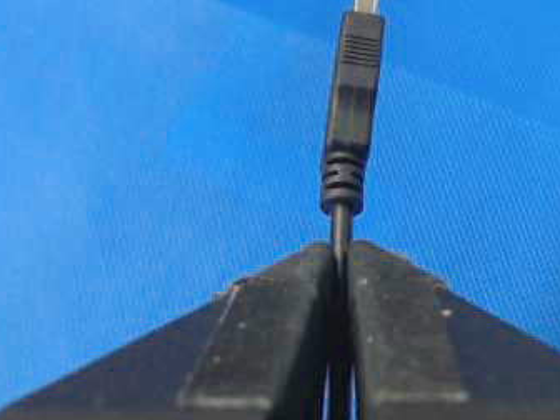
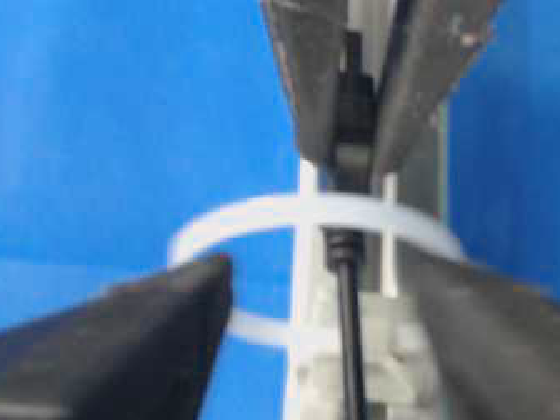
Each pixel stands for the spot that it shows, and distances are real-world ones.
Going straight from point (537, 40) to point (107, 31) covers 11 centimetres.
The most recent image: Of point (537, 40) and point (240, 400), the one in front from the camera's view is point (240, 400).
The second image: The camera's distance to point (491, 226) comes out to 24 centimetres.
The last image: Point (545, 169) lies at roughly 25 centimetres from the camera.
